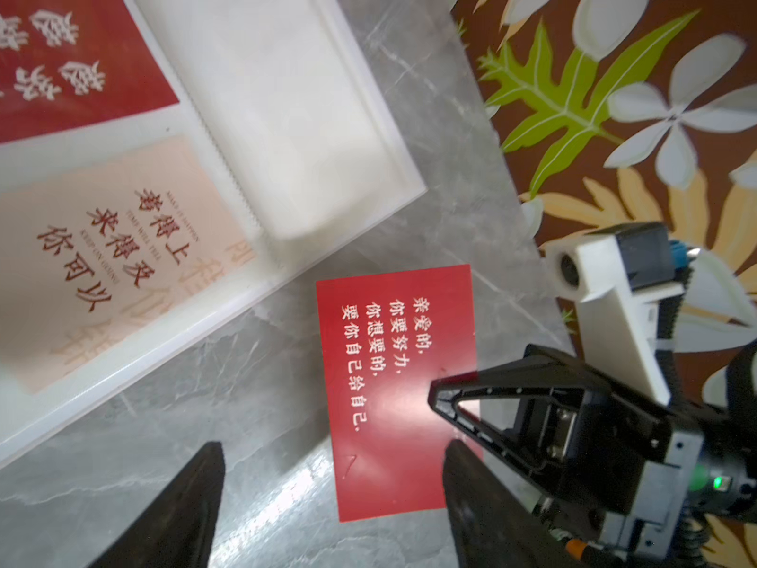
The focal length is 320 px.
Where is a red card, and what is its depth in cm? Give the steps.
Position in the image: (399, 330)
Edge pixels: (392, 273), (416, 510)
Size in pixels = sqrt((416 - 392)^2 + (510 - 273)^2) = 238 px
Real size ≈ 14.4 cm
Depth = focal length * real size / size in pixels = 320 * 14.4 / 238 = 19.4 cm
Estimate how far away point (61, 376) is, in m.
0.172
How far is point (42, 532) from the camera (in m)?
0.160
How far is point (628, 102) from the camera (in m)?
0.423
